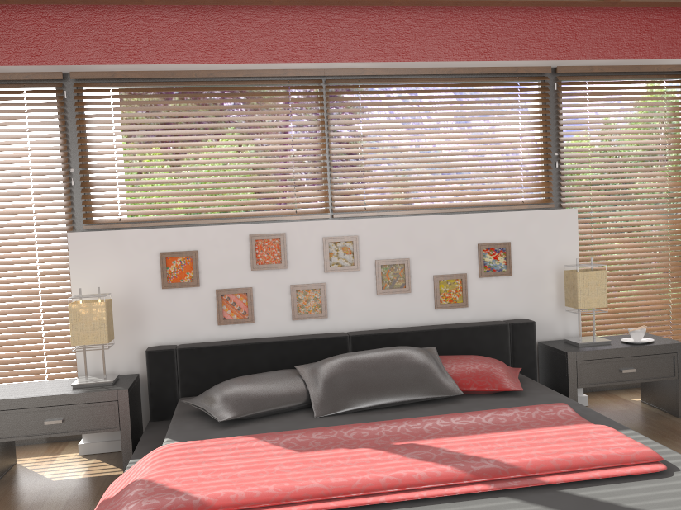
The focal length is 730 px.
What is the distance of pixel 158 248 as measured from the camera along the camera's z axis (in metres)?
4.03

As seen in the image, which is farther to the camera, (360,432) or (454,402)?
(454,402)

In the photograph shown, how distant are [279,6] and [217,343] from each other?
1918 millimetres

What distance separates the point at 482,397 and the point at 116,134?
8.23 feet

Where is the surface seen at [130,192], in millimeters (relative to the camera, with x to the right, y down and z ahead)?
(-1216, -362, 4326)

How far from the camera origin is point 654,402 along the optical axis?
167 inches

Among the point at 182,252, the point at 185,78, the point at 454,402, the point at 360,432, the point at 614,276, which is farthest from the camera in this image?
the point at 614,276

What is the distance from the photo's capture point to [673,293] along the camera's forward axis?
4.81m

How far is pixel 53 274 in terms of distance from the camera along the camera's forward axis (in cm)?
421

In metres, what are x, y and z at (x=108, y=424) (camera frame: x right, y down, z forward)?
(-1.12, 0.83, 3.59)

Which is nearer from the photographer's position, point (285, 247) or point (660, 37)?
point (285, 247)

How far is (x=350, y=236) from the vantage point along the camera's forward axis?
13.6ft

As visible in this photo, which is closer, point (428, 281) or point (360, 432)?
point (360, 432)

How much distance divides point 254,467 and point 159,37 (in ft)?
8.54

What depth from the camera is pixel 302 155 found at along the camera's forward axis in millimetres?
4454

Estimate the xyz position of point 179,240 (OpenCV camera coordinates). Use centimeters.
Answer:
(-87, -8, 404)

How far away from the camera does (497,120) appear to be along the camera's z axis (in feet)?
15.1

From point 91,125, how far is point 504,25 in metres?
2.48

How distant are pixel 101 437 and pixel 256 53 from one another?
229 centimetres

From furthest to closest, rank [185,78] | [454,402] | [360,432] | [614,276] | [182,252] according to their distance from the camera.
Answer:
[614,276]
[185,78]
[182,252]
[454,402]
[360,432]

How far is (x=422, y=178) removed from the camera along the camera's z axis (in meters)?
4.49

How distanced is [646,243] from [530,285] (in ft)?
3.28

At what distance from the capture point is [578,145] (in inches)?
182
